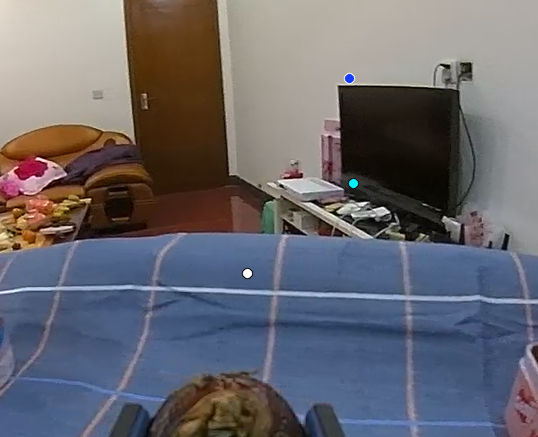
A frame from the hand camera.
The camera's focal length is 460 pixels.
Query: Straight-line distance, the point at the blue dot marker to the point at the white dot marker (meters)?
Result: 2.19
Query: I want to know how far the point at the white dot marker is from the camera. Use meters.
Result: 0.32
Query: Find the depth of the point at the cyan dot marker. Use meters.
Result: 2.08
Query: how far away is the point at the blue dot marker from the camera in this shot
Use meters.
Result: 2.32
